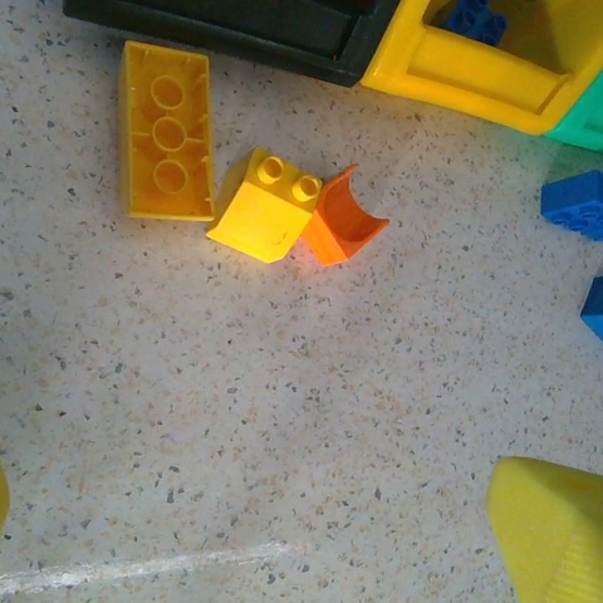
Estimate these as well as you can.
### From the camera's view, would pushing the yellow brick located at x=268, y=197 on its left side make it slide toward the blue lego located at x=592, y=204?
yes

### Would the orange lego located at x=341, y=229 have to move rightward in the image to sit directly above or below the blue lego located at x=592, y=204?
yes

